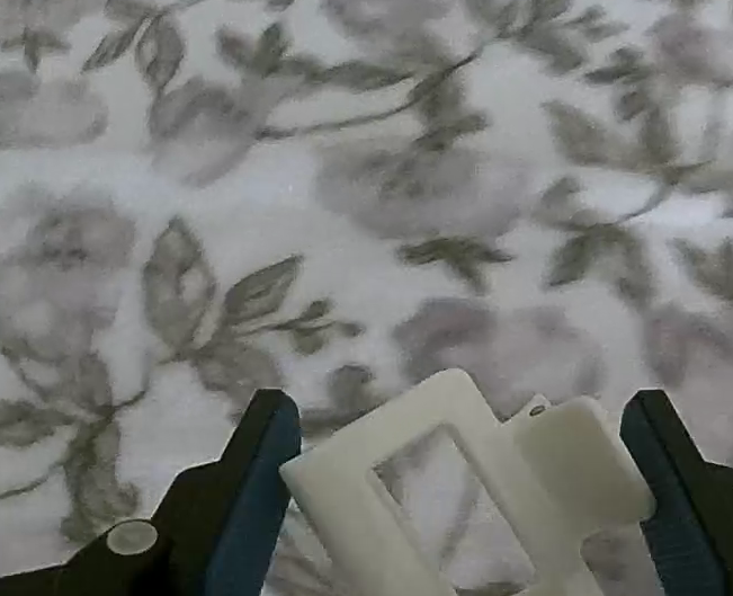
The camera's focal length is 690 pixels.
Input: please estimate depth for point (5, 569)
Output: Approx. 7.6 inches.
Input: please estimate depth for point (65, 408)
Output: Approx. 8.5 inches.
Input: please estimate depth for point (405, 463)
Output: Approx. 8.4 inches.
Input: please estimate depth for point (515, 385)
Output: Approx. 8.8 inches.
